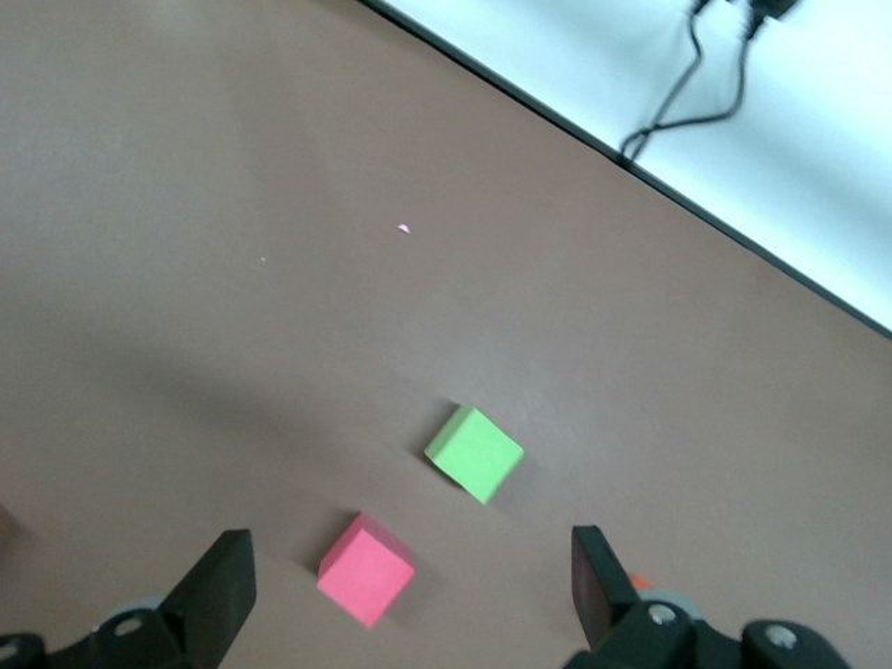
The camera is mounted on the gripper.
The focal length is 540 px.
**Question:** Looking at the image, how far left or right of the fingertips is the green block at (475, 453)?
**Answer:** Probably 3.7 centimetres right.

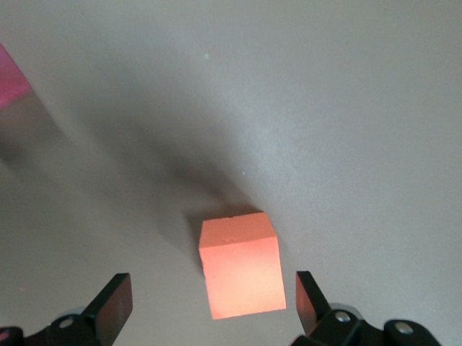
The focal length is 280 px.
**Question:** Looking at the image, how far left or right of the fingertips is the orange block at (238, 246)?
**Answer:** Probably 1.5 centimetres right.

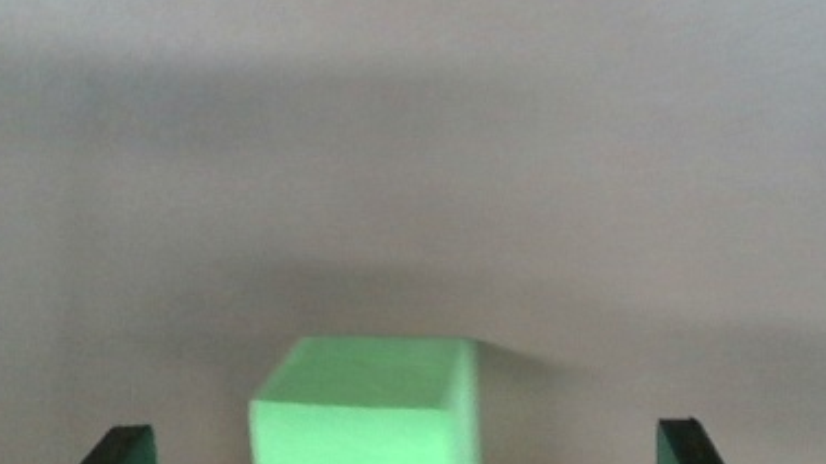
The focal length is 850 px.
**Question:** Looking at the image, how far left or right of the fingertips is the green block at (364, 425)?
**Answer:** Probably 1.7 centimetres left.

